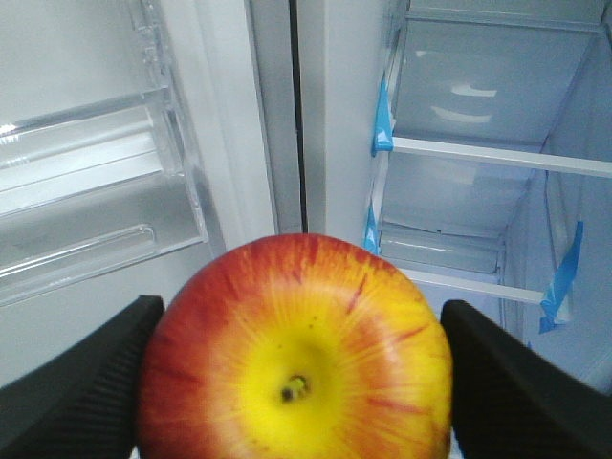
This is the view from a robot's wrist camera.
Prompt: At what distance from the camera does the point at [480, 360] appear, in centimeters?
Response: 9.5 cm.

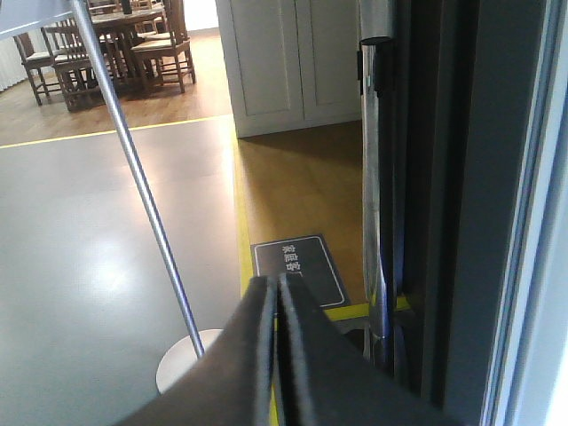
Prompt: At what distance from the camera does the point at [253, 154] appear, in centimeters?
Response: 270.7 cm.

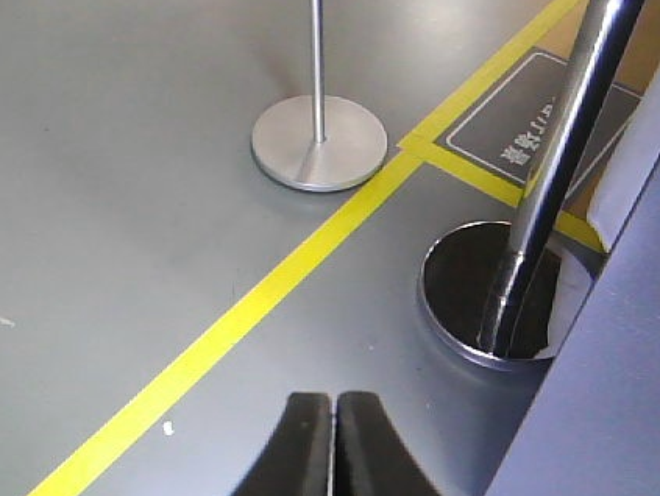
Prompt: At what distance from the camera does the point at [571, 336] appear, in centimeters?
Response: 68.2 cm.

